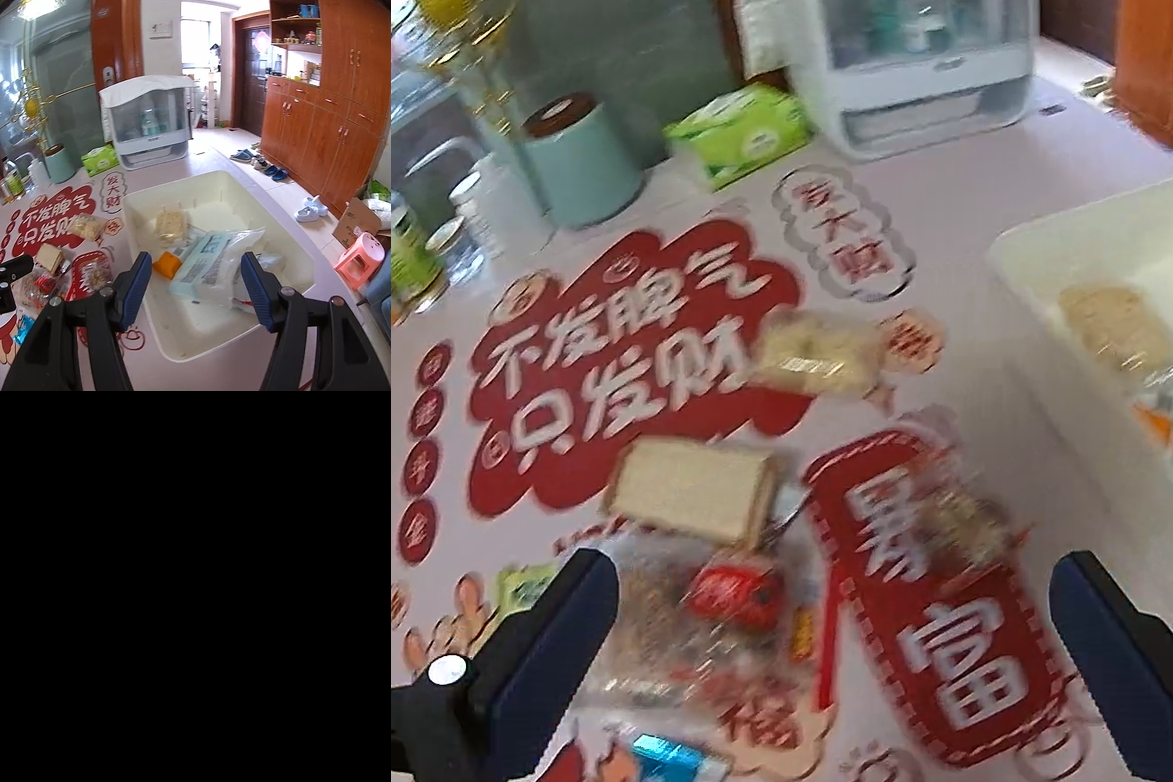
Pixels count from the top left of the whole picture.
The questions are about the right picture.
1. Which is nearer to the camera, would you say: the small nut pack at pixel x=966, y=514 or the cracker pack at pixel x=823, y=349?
small nut pack
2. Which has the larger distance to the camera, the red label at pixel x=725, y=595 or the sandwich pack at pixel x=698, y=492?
sandwich pack
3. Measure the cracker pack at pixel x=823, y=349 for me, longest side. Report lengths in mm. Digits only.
93
